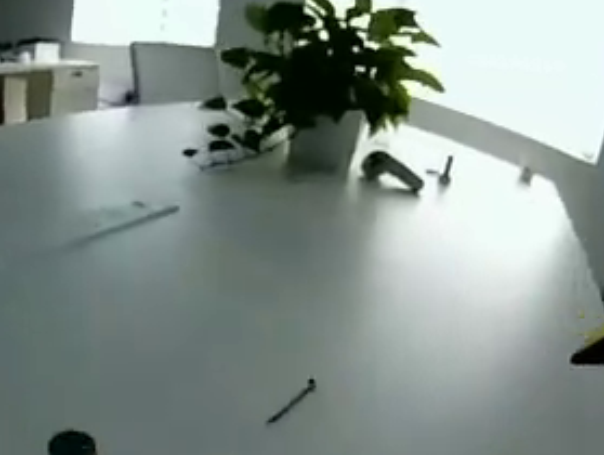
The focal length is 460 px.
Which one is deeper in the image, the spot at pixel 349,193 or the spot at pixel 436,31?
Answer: The more distant is the spot at pixel 436,31.
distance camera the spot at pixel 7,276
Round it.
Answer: Depth: 13 inches.
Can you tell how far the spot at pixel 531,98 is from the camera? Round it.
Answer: Somewhere near 86 inches.
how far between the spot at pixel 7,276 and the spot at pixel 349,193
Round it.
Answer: I'd say 22 inches.
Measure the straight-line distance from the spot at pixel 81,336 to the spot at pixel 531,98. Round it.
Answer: Just about 98 inches.
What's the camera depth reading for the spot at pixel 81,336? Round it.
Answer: That's 11 inches.
